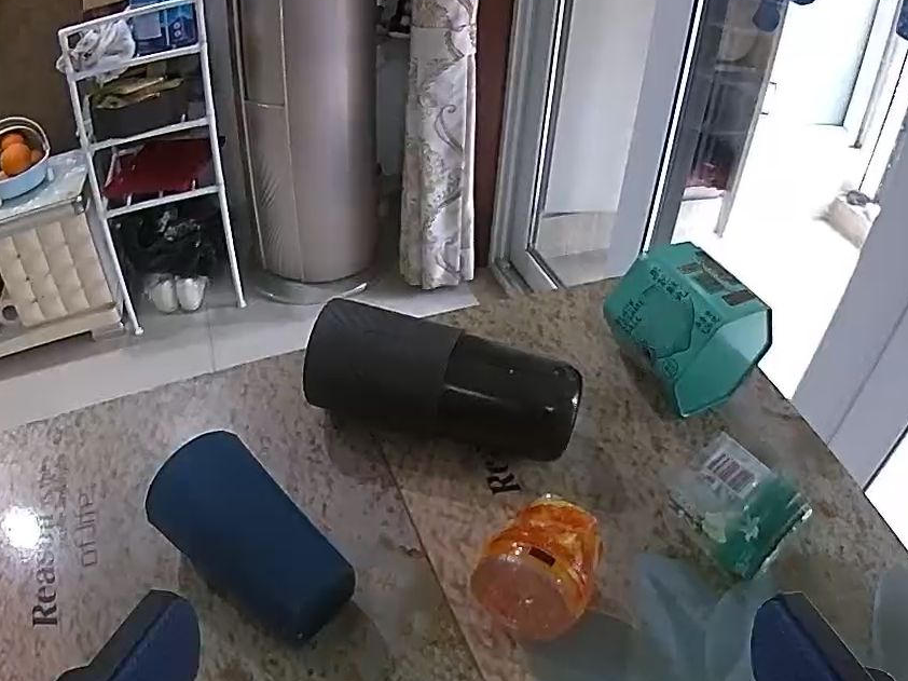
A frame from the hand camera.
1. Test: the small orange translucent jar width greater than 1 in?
yes
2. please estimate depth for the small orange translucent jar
Maybe 12.8 in.
